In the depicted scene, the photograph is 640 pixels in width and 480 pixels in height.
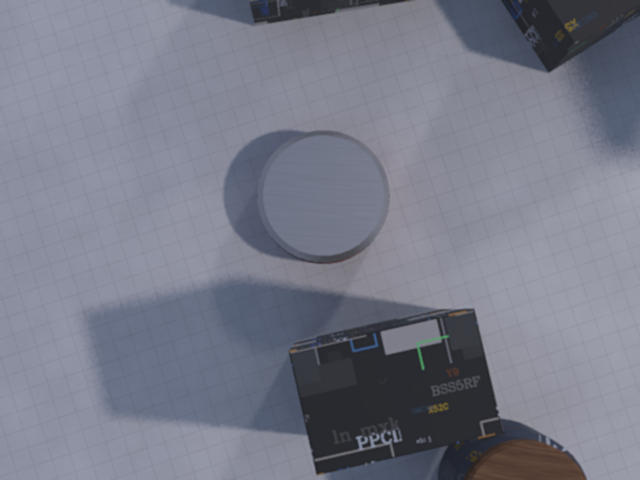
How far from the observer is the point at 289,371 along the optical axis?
718mm

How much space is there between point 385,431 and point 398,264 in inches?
7.62

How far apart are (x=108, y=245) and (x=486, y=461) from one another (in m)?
0.286

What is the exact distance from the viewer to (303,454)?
71.5cm

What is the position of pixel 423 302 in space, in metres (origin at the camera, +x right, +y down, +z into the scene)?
(0.069, 0.042, 0.721)

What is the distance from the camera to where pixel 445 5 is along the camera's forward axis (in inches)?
28.90

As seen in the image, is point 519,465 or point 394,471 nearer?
point 519,465

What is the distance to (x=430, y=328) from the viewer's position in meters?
0.551

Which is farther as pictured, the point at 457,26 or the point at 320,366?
the point at 457,26

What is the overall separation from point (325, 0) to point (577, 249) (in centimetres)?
23.4

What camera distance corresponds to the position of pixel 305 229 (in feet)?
2.261

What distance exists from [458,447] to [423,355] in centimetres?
14.8

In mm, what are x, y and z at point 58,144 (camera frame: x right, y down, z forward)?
(-175, -64, 728)

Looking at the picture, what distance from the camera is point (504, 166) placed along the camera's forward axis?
2.386 feet

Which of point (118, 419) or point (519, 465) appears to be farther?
point (118, 419)

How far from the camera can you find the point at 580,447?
2.347ft

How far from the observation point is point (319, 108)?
0.730m

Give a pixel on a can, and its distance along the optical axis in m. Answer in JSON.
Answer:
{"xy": [323, 197], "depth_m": 0.691}
